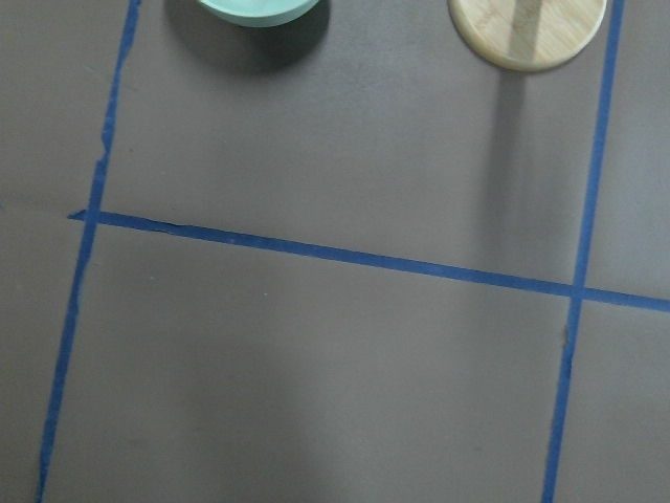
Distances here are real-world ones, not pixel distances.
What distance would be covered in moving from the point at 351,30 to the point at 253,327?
25.7 centimetres

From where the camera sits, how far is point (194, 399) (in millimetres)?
385

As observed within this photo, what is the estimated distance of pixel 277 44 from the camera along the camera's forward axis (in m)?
0.399

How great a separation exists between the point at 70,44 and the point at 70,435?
0.312m

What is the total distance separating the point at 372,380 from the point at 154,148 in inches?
10.14

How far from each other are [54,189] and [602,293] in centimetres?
45.6

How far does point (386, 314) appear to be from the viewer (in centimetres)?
39.5

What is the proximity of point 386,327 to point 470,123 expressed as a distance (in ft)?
0.602

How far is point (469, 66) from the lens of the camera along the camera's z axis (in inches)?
15.98

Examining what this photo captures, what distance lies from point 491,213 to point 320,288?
0.155 metres

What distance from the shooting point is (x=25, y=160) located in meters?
0.385

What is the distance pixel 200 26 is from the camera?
1.299ft

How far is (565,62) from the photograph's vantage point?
0.411m

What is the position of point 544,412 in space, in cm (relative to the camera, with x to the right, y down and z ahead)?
(17.2, 13.4, 39.9)

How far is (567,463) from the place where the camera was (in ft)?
1.309

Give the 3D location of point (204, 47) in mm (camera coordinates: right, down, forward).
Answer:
(-108, -165, 395)

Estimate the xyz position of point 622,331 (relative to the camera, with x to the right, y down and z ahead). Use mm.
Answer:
(240, 68, 405)

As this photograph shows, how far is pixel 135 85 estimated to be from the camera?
392 millimetres
